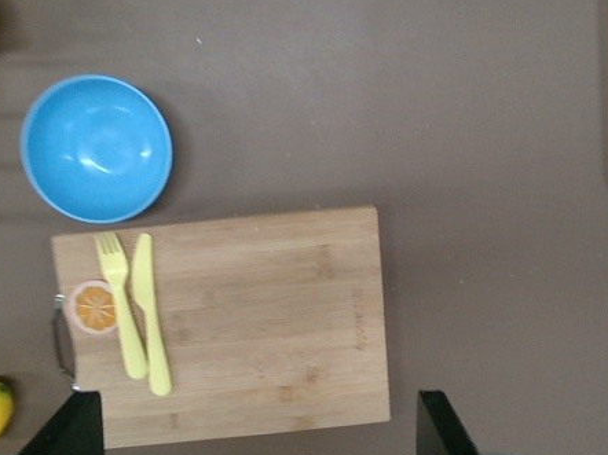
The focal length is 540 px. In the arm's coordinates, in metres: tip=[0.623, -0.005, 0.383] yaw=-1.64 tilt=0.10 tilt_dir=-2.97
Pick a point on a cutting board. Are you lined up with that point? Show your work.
Cutting board: at (270, 298)
Where the gripper would land: (275, 193)
Offset right in the picture: about -0.008 m
Offset up in the picture: about -0.107 m
Picture right, in the arm's axes = (cos(yaw), sin(yaw)) = (cos(-1.64), sin(-1.64)) = (-0.069, -0.998)
Picture up, in the arm's axes = (-sin(yaw), cos(yaw)) = (0.998, -0.069)
Move = offset right * picture right + offset up * picture up = -0.008 * (-0.069, -0.998) + (-0.107) * (0.998, -0.069) = (-0.106, 0.015) m
Goal = tip + move = (0.623, -0.005) + (-0.106, 0.015) = (0.517, 0.010) m
Distance to move = sqrt((-0.106)^2 + 0.015^2) = 0.107 m
Lined up (within 0.02 m)? 0.107 >= 0.02, so no
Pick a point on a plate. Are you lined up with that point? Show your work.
Plate: at (95, 139)
Where the gripper would land: (275, 193)
Offset right in the picture: about -0.174 m
Offset up in the picture: about 0.060 m
Picture right, in the arm's axes = (cos(yaw), sin(yaw)) = (cos(-1.64), sin(-1.64)) = (-0.069, -0.998)
Picture up, in the arm's axes = (-sin(yaw), cos(yaw)) = (0.998, -0.069)
Move = offset right * picture right + offset up * picture up = -0.174 * (-0.069, -0.998) + 0.060 * (0.998, -0.069) = (0.072, 0.170) m
Goal = tip + move = (0.623, -0.005) + (0.072, 0.170) = (0.695, 0.165) m
Distance to move = sqrt(0.072^2 + 0.170^2) = 0.185 m
Lined up (within 0.02 m)? 0.185 >= 0.02, so no
